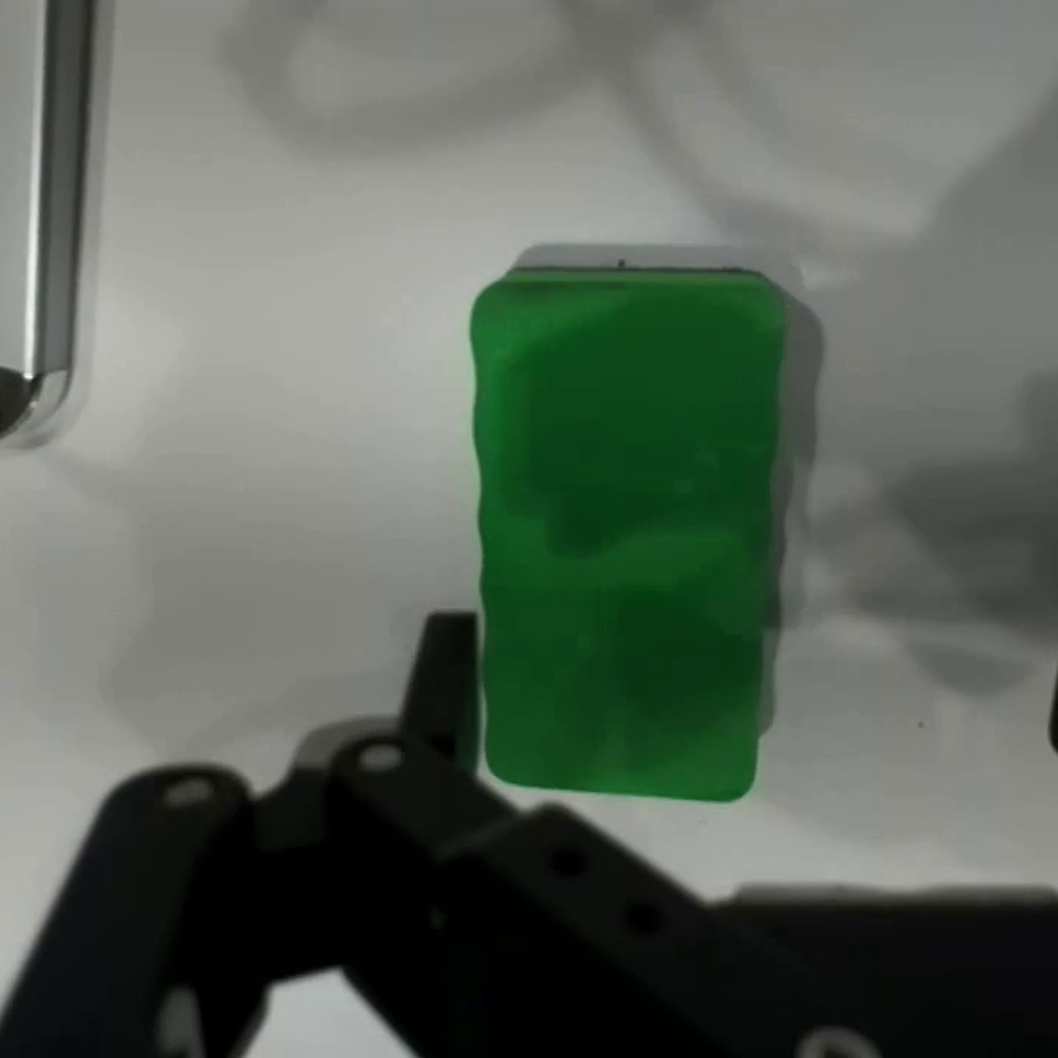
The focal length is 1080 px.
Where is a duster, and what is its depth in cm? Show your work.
Position in the image: (628, 544)
Edge pixels: (481, 532), (774, 536)
Size in pixels = √((774 − 481)² + (536 − 532)²) = 293 px
Physical size ≈ 5.5 cm
Distance from the camera = focal length × physical size / size in pixels = 1080 × 5.5 / 293 = 20.3 cm
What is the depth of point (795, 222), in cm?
19.1
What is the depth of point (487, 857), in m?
0.092
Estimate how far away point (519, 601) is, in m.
0.208
